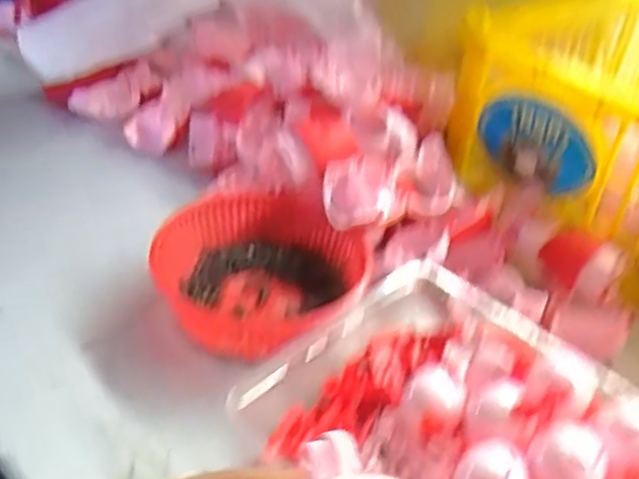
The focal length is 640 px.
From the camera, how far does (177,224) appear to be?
424mm

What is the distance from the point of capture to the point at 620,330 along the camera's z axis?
40.0 centimetres

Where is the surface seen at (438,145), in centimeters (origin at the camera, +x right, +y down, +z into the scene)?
(8.9, -7.0, 47.4)

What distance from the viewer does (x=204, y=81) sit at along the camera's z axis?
625 mm

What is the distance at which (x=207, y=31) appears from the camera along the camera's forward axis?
2.154 ft

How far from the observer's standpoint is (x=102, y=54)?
55.6 centimetres

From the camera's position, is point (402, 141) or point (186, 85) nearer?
point (402, 141)

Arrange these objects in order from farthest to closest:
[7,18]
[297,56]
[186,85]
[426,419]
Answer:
[7,18]
[186,85]
[297,56]
[426,419]

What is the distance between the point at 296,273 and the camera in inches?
17.83

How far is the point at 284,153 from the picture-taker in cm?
47.6

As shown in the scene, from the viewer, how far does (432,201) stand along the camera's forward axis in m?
0.45

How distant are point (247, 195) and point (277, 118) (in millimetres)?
118

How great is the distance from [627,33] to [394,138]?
370mm

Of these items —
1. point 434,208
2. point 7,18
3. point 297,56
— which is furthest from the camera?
point 7,18

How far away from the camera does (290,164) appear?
46.9cm

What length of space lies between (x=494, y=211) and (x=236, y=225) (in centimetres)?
18.9

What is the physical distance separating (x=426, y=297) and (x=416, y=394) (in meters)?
0.09

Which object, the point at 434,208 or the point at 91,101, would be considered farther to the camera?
the point at 91,101

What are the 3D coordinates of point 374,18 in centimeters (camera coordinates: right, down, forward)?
(4.9, -19.4, 55.8)

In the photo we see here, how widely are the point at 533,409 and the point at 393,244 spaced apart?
0.617 ft

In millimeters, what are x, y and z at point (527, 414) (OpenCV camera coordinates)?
(102, 86, 308)

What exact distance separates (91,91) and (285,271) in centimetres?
32.2
